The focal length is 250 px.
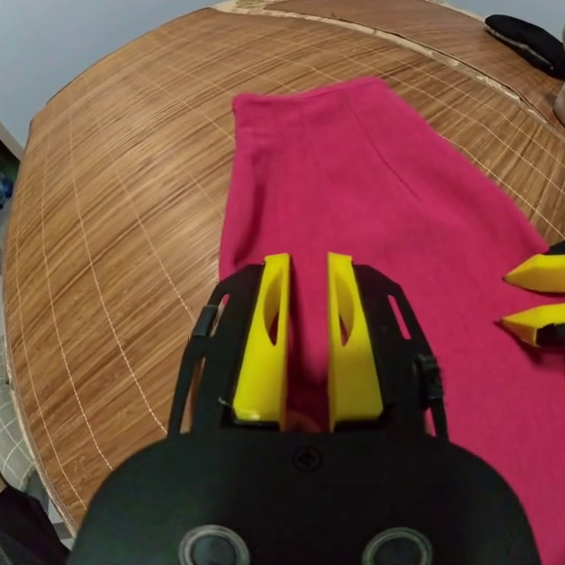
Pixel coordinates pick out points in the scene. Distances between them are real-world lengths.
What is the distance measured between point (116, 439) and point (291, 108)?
45.1 centimetres

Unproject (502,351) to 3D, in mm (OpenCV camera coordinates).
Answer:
(196, 67, 170)

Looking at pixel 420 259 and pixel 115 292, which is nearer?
pixel 420 259

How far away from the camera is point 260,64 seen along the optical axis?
0.418 metres

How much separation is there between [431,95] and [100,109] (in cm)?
80.0

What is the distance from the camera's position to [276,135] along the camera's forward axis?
28.5 centimetres

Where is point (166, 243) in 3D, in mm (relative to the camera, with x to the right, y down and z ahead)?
(-138, -44, 281)

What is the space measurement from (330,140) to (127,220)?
0.287 m

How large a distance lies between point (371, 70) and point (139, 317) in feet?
1.821

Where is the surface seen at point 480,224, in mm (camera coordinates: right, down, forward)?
(207, -58, 210)

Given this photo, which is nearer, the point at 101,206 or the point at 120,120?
the point at 101,206

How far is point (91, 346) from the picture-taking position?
247 mm

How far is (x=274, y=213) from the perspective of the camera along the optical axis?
256 millimetres

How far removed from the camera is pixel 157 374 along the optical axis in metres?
0.228

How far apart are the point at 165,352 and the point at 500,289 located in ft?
1.102

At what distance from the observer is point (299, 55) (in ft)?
1.345

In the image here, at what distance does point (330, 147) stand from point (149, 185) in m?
0.257

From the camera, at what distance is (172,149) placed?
34.4cm

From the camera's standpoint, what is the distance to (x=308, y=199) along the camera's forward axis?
0.251 meters

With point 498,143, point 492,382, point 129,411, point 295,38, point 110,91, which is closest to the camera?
point 492,382

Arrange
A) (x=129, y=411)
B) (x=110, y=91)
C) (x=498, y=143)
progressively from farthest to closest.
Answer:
(x=110, y=91), (x=498, y=143), (x=129, y=411)

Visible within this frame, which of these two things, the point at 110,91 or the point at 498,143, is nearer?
the point at 498,143

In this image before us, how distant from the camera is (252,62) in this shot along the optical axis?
427mm
